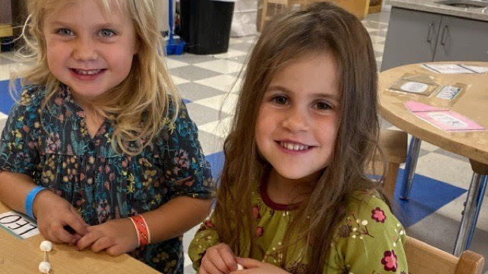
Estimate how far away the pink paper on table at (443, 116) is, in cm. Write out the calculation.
Edge pixels: (407, 110), (483, 129)
True span ≈ 23.3 cm
Span in pixels = √((483 − 407)² + (129 − 110)²) = 78 px
Focal length ≈ 620 px
Depth = focal length × true span ÷ span in pixels = 620 × 23.3 ÷ 78 = 185.2 cm
